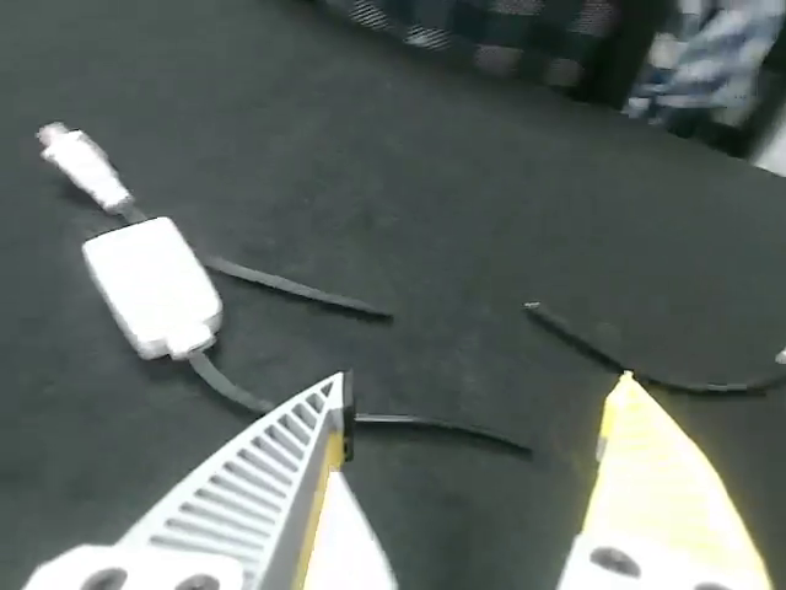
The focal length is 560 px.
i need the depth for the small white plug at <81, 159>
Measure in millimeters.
237 mm
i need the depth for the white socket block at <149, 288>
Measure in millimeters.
197 mm
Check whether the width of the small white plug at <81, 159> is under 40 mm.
yes
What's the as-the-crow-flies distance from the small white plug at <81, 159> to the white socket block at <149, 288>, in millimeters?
82 mm
